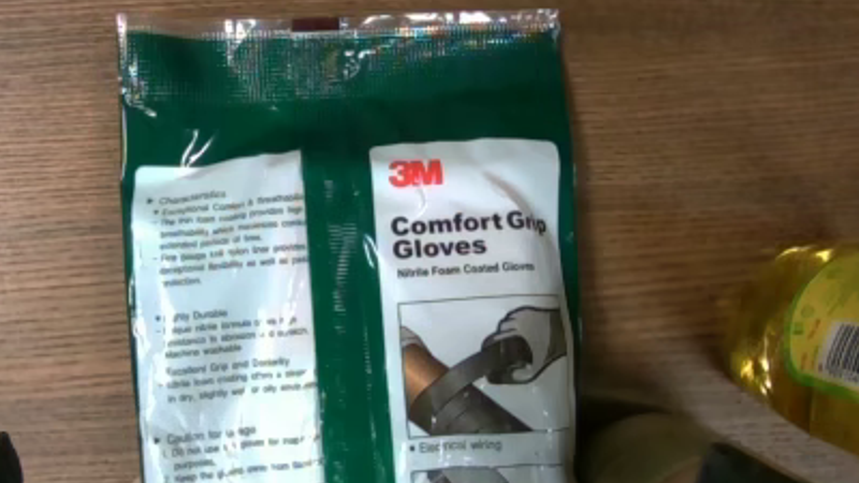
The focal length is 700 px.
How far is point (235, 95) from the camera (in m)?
0.21
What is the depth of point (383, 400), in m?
0.20
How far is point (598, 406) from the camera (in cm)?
23.3
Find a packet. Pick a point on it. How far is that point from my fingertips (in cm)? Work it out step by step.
Where the fingertips would meet: at (354, 477), depth ≈ 9.5 cm
Packet: at (346, 181), depth ≈ 20.6 cm
Ahead = object depth - fingertip depth = 20.6 - 9.5 = 11.1 cm
Right of the fingertips ≈ -0.3 cm
Down from the fingertips ≈ -4.7 cm
Distance = √(ahead² + right² + down²) = √(11.1² + (-0.3)² + (-4.7)²) = 12.1 cm
